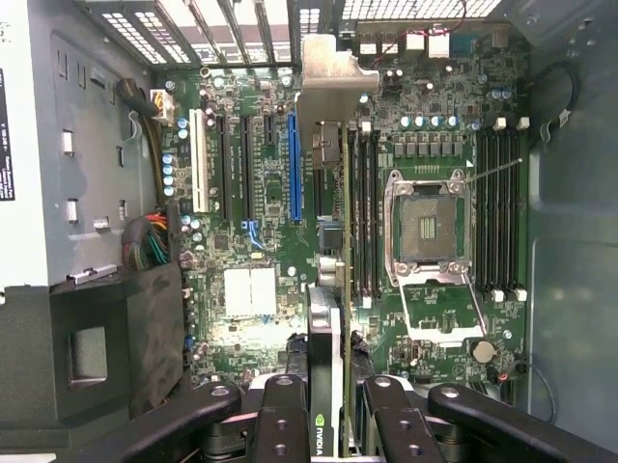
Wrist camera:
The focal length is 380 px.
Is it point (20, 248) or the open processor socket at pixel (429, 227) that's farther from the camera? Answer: the open processor socket at pixel (429, 227)
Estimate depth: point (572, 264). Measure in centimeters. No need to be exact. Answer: 29 centimeters
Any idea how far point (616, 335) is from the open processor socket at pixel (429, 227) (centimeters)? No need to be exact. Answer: 15 centimeters
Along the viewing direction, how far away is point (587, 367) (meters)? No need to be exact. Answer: 0.27 meters
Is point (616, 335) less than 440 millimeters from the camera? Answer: yes
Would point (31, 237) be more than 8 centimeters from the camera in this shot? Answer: yes
